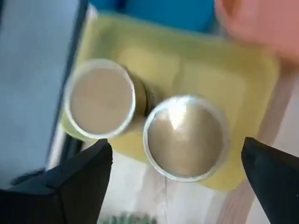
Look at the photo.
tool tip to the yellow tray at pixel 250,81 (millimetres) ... 176
